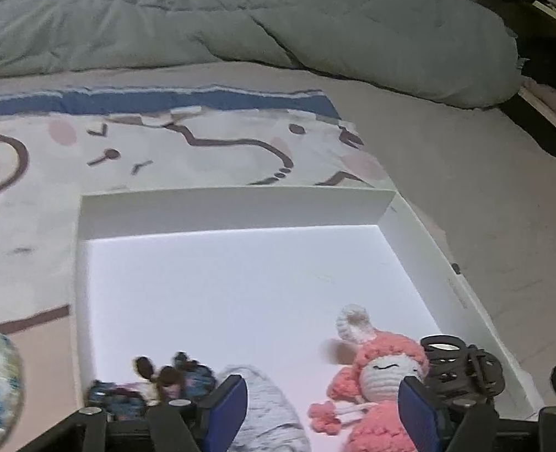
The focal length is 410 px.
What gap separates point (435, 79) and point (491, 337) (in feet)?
2.397

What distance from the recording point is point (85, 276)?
0.984 feet

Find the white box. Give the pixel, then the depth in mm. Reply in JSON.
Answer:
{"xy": [236, 212], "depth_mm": 379}

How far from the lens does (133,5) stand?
0.591 metres

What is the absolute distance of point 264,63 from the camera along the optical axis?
0.739 meters

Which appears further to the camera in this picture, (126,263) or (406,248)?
(406,248)

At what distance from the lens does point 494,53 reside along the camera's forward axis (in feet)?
2.976

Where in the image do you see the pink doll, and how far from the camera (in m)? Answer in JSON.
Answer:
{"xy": [377, 410], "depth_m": 0.246}

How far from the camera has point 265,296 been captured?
13.42 inches

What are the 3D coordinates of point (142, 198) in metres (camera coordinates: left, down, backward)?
(0.114, -0.026, -0.333)

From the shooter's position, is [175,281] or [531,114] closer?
[175,281]

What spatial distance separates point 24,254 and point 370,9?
0.880 meters

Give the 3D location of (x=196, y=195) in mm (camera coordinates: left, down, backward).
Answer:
(70, -27, -354)

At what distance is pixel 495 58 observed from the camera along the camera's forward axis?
91.1cm

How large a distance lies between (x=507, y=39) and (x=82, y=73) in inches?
39.51

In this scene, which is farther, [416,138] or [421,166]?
[416,138]

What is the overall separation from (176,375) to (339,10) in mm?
820

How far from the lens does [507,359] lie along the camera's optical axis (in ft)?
0.967

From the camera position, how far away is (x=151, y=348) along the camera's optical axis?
279 mm
